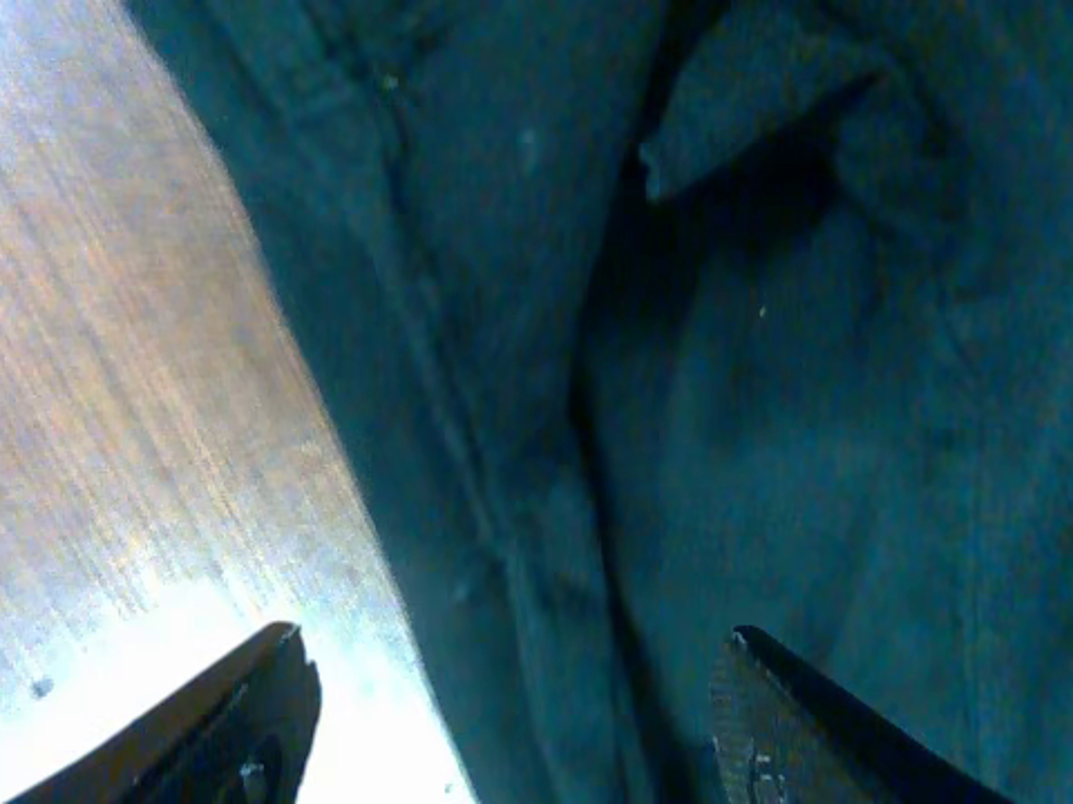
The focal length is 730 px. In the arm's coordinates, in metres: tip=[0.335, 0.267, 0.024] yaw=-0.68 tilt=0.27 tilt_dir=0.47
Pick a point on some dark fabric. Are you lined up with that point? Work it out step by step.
Dark fabric: pixel (752, 269)
Where the gripper would land: (491, 581)
Offset right in the picture ≈ 0.041 m
Offset up in the picture ≈ 0.051 m
Picture right, in the arm's axes = (cos(yaw), sin(yaw)) = (cos(-0.68), sin(-0.68)) = (0.778, -0.629)
Picture up, in the arm's axes = (-sin(yaw), cos(yaw)) = (0.629, 0.778)
Move = offset right * picture right + offset up * picture up = 0.041 * (0.778, -0.629) + 0.051 * (0.629, 0.778) = (0.064, 0.014) m
New position = tip + move = (0.335, 0.267) + (0.064, 0.014) = (0.399, 0.281) m
Length of the move = sqrt(0.064^2 + 0.014^2) = 0.066 m
Lined up (within 0.02 m)? 0.066 >= 0.02, so no
